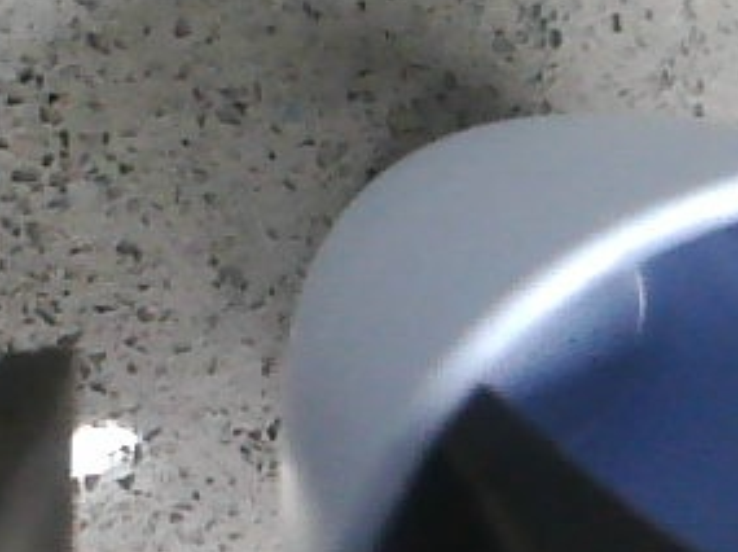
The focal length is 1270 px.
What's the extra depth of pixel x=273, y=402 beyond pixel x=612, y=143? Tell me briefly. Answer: Close to 0.032m.
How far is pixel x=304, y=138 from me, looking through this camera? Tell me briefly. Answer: It's about 0.187m away.
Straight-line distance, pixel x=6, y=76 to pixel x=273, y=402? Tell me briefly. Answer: Close to 0.062m.
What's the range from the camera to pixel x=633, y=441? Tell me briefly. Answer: Somewhere near 0.183m.
